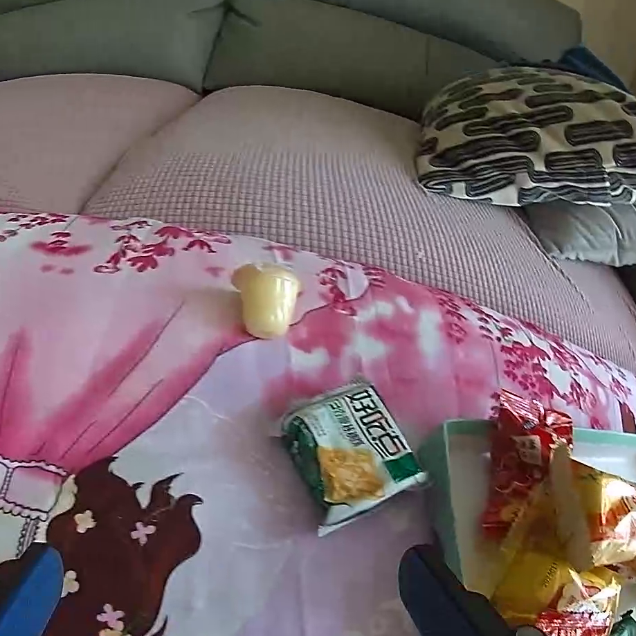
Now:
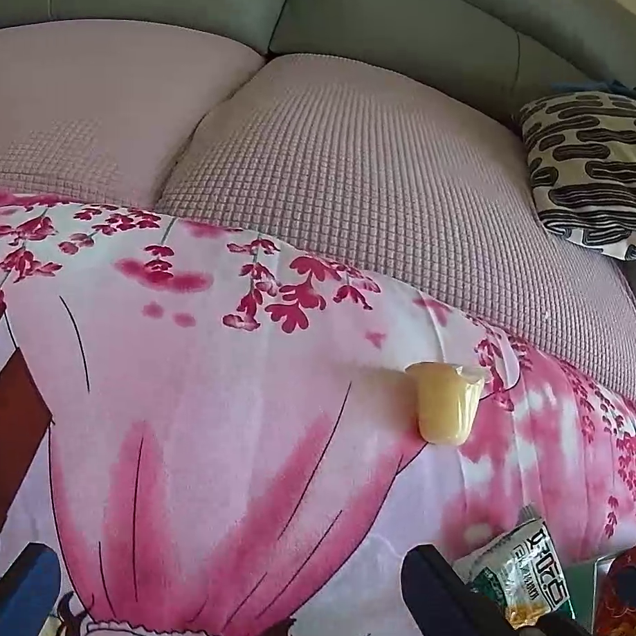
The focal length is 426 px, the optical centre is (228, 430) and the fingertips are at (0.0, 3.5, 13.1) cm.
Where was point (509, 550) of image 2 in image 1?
[322, 403]
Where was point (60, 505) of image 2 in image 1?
out of view
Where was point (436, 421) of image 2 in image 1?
[254, 317]
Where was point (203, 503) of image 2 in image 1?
[57, 374]
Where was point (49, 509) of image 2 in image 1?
out of view
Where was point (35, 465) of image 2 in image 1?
out of view
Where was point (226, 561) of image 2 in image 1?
[66, 411]
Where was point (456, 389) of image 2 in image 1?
[263, 285]
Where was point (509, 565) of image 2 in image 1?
[321, 413]
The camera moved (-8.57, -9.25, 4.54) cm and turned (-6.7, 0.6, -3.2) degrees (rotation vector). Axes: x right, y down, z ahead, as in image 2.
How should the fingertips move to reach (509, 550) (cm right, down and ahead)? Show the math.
Match in image 1: (322, 403)
Lens distortion: too large to triangulate
Depth by eye ≈ 16.4 cm
Right of the camera ≈ 13.3 cm
Down from the camera ≈ 5.7 cm
Offset = (right, down, depth) − fingertips = (13.3, 5.7, 16.4) − (0.0, 3.5, 13.1) = (13.3, 2.2, 3.3) cm
Between the fingers? no
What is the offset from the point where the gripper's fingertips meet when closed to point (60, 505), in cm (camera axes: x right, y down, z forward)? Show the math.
Match in image 1: out of view, so can't triangulate
Depth by eye ≈ 15.8 cm
Right of the camera ≈ -6.6 cm
Down from the camera ≈ 3.0 cm
Offset = (right, down, depth) − fingertips = (-6.6, 3.0, 15.8) − (0.0, 3.5, 13.1) = (-6.6, -0.5, 2.7) cm
Between the fingers? no
